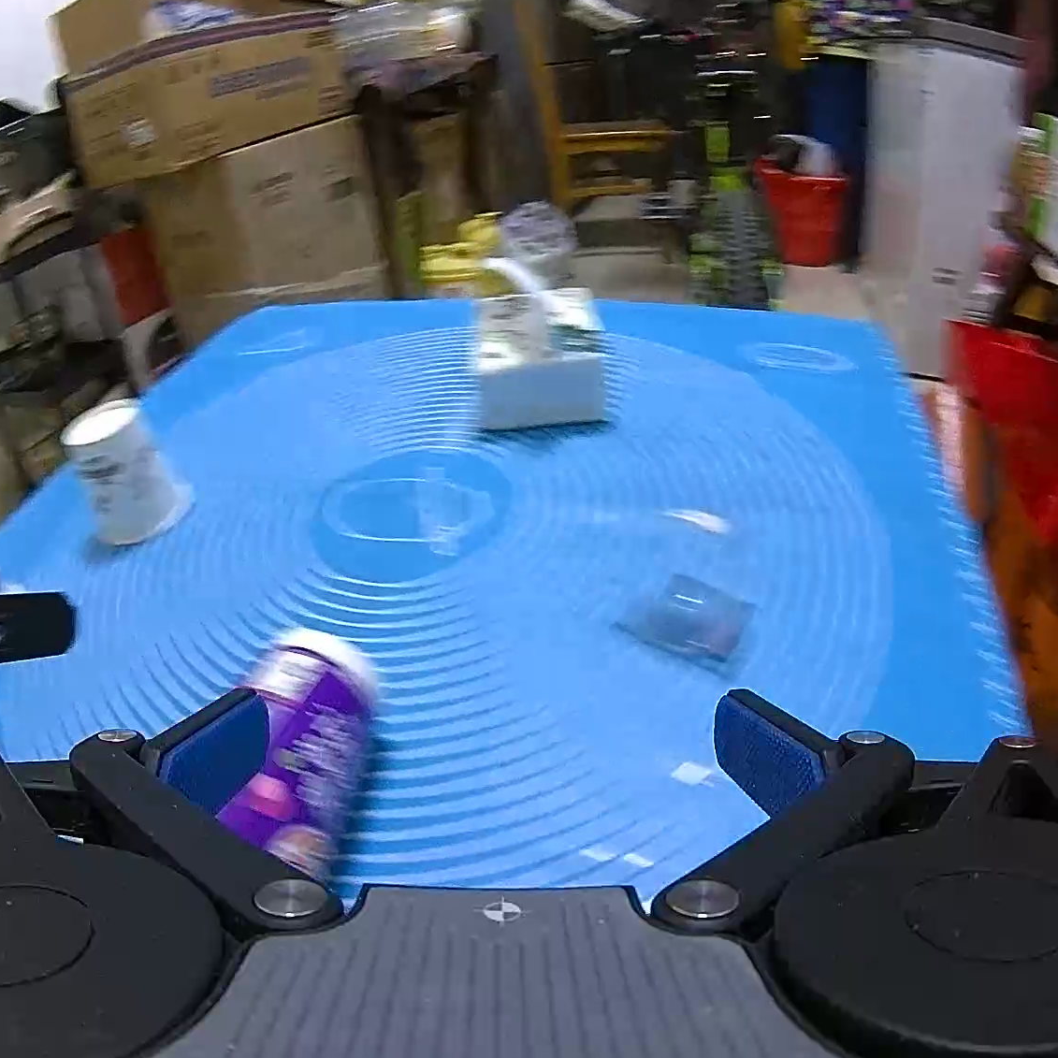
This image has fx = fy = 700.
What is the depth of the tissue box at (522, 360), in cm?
46.0
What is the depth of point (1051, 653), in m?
0.549
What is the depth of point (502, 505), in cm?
41.1
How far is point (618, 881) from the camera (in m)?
0.229
